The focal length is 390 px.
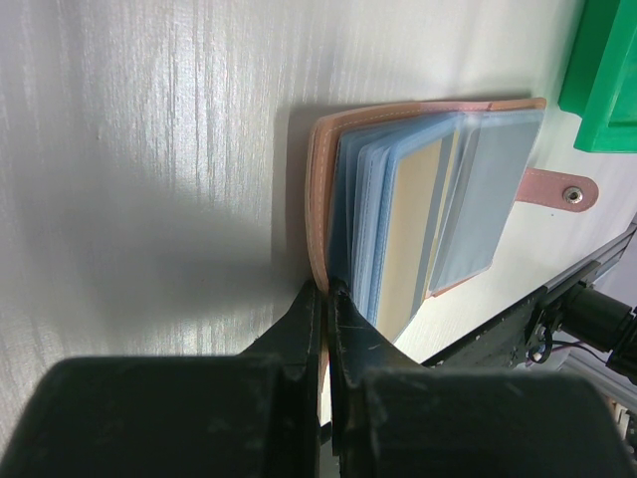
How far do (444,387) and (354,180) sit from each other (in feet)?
0.294

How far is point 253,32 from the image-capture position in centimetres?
9.3

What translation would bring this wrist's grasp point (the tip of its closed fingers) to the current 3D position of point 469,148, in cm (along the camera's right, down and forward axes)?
(6.0, -5.7, 1.3)

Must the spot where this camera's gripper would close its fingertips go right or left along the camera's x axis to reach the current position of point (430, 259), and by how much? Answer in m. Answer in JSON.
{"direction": "right", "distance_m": 0.048}

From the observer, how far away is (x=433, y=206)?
157 mm

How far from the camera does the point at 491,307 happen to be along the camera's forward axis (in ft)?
1.072

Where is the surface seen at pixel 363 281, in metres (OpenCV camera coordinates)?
(0.014, 0.014, 0.132)

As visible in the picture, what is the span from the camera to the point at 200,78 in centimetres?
9.0

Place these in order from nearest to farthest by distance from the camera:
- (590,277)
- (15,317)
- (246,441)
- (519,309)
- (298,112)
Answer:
1. (246,441)
2. (15,317)
3. (298,112)
4. (519,309)
5. (590,277)

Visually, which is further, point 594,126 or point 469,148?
point 594,126

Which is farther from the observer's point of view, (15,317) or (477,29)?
(477,29)

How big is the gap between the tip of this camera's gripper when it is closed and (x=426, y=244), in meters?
0.049

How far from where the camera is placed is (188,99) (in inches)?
3.54

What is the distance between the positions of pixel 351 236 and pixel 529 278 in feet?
1.018

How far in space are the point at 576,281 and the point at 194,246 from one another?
50.5 centimetres

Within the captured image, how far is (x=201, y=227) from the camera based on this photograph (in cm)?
10.8

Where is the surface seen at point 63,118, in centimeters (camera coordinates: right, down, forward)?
(-5.1, -2.4, 7.6)

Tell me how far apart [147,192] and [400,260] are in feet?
0.302

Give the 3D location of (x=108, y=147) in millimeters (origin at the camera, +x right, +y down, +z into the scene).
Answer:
(-46, -20, 83)

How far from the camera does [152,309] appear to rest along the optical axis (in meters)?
0.108

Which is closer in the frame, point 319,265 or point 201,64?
point 201,64

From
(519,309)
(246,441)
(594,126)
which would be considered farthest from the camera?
(519,309)

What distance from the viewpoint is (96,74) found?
0.249ft

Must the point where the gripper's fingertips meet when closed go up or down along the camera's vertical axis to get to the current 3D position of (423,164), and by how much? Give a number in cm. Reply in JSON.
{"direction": "up", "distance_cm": 4.5}

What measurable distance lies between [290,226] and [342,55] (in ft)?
0.181

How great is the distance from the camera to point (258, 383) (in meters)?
0.034
